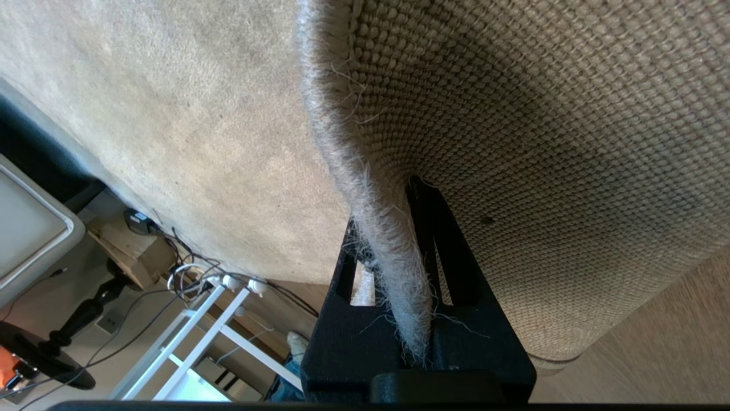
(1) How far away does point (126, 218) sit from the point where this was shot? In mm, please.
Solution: 1299 millimetres, roughly.
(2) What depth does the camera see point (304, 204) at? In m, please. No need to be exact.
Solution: It's roughly 0.55 metres from the lens.
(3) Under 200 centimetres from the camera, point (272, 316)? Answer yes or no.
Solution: Yes.
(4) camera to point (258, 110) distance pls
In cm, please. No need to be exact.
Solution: It's 42 centimetres away.
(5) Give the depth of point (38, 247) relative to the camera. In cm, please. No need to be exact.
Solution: I'd estimate 106 centimetres.
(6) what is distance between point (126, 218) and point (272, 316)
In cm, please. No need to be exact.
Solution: It's about 64 centimetres.
